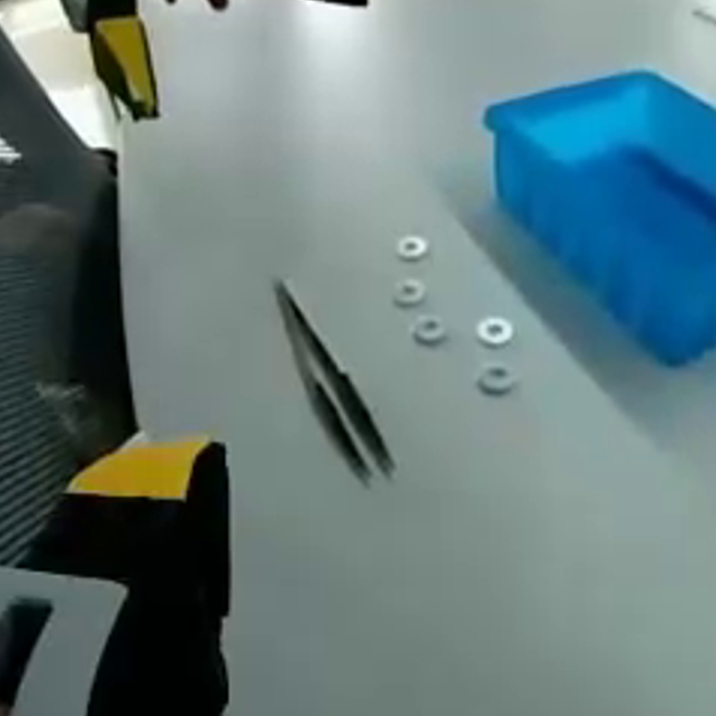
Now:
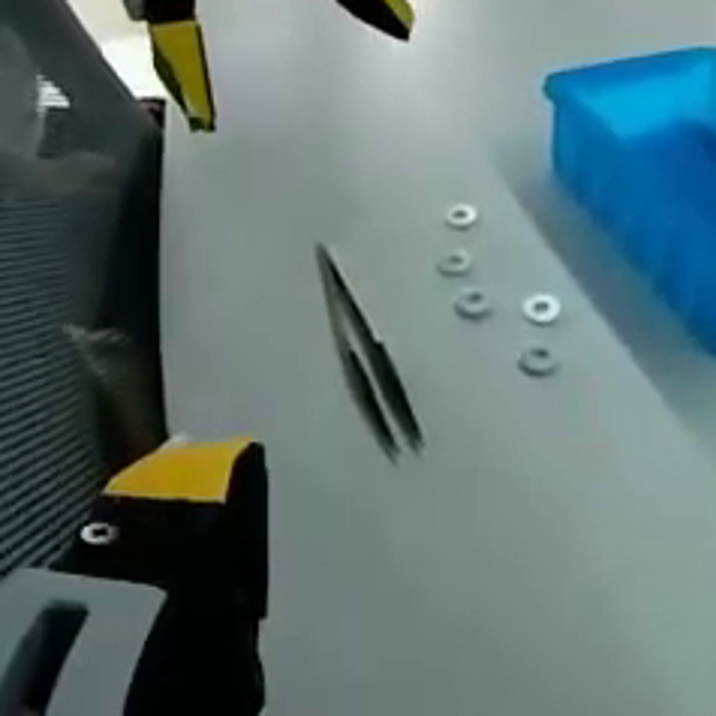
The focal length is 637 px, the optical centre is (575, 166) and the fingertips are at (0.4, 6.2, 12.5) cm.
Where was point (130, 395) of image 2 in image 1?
[102, 439]
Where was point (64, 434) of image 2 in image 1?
[42, 482]
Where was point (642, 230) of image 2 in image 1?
[587, 250]
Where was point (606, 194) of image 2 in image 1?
[550, 218]
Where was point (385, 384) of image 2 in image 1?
[351, 411]
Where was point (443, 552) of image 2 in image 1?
[418, 565]
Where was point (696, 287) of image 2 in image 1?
[643, 301]
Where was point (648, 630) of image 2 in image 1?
[621, 629]
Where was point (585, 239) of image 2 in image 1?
[532, 262]
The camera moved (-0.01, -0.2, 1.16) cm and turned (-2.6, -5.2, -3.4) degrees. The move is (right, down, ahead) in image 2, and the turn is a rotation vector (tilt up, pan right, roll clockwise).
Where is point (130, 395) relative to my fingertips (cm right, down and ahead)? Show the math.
In image 1: (102, 439)
Lens distortion: too large to triangulate
Depth by eye ~ 22.2 cm
Right of the camera ~ -20.0 cm
Down from the camera ~ 10.4 cm
From the fingertips = (right, down, depth) - fingertips = (-20.0, 10.4, 22.2) - (0.4, 6.2, 12.5) = (-20.4, 4.2, 9.7) cm
Would the fingertips close on that exact spot? no
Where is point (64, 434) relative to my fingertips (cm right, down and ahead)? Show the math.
In image 1: (42, 482)
Lens distortion: too large to triangulate
Depth by eye ~ 16.8 cm
Right of the camera ~ -19.5 cm
Down from the camera ~ 10.3 cm
From the fingertips = (right, down, depth) - fingertips = (-19.5, 10.3, 16.8) - (0.4, 6.2, 12.5) = (-19.9, 4.1, 4.3) cm
Would the fingertips close on that exact spot? no
